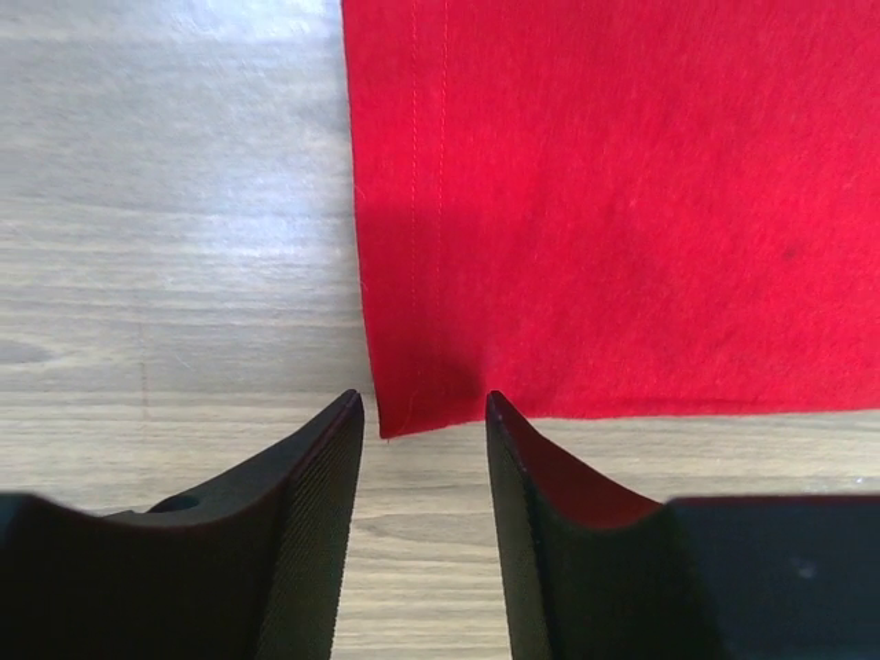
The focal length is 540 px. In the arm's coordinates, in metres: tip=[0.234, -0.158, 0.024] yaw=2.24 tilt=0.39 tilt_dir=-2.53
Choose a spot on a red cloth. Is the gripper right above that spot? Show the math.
Red cloth: at (619, 195)
Spot straight below the gripper: (421, 379)
Gap right in the image ≈ 0.051 m
Gap up in the image ≈ 0.054 m
Image right, in the arm's axes = (cos(yaw), sin(yaw)) = (cos(2.24), sin(2.24)) = (-0.620, 0.784)
Image up, in the arm's axes = (-sin(yaw), cos(yaw)) = (-0.784, -0.620)
Move = gap right × image right + gap up × image up = 0.051 × (-0.620, 0.784) + 0.054 × (-0.784, -0.620) = (-0.074, 0.007) m
Goal = tip + move = (0.234, -0.158) + (-0.074, 0.007) = (0.160, -0.151) m
Distance to move = √((-0.074)² + 0.007²) = 0.074 m
Lined up (within 0.02 m)? 0.074 ≥ 0.02, so no
